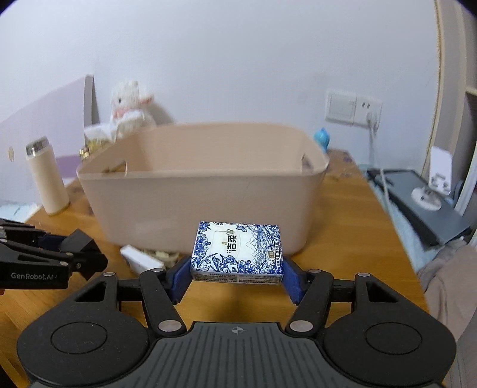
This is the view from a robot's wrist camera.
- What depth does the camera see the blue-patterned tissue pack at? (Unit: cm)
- 13.6 cm
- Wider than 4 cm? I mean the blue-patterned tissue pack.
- yes
